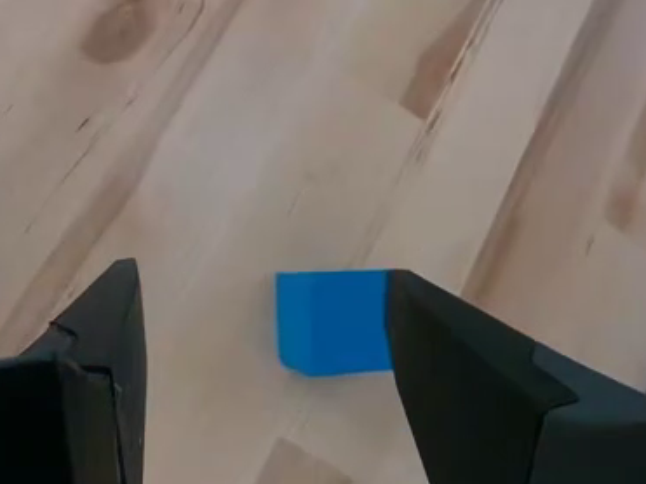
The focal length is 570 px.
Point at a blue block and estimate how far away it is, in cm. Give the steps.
Position in the image: (331, 300)
Endpoints: (330, 273), (335, 375)
Span in the image = √((335 - 330)² + (375 - 273)²) = 102 px
True span ≈ 3.1 cm
Distance = focal length · true span / span in the image = 570 · 3.1 / 102 = 17.3 cm
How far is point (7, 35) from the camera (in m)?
0.184
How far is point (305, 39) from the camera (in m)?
0.213
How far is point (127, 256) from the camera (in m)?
0.184
